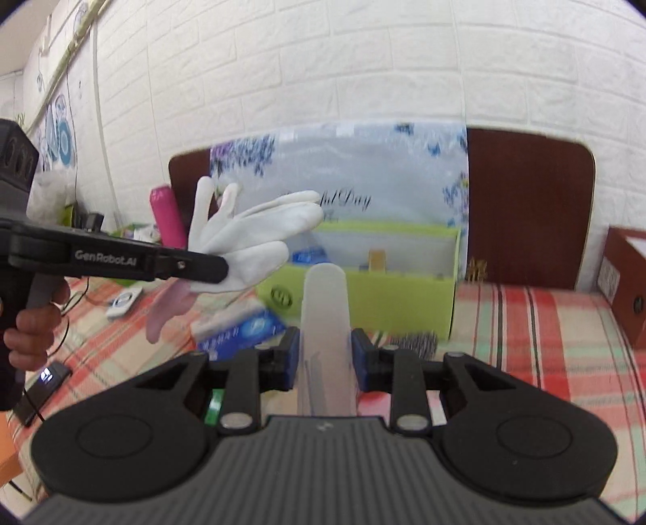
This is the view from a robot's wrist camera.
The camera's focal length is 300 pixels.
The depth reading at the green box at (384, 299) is 13.5 inches.
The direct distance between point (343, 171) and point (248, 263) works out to 12.4 inches.
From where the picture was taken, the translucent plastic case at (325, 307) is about 5.7 inches away.
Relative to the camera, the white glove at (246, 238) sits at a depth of 8.1 inches.
